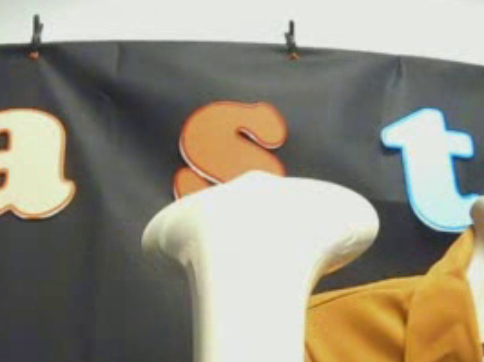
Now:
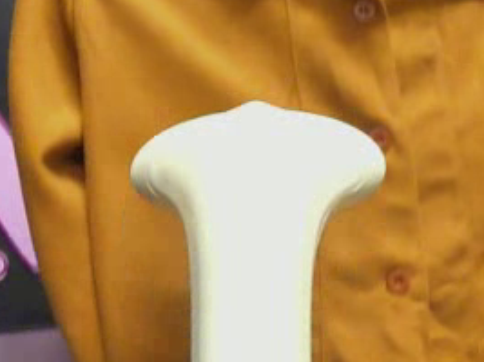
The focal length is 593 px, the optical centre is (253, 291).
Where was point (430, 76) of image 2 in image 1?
out of view
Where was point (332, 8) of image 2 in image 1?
out of view
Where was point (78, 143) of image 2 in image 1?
out of view
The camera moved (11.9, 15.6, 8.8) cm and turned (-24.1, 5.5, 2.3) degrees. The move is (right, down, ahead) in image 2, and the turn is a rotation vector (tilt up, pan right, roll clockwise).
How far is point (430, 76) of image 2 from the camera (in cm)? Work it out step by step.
In image 1: out of view, so can't triangulate
Depth by eye ≈ 34.8 cm
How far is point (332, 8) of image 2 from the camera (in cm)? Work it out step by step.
In image 1: out of view, so can't triangulate
Depth by eye ≈ 33.0 cm
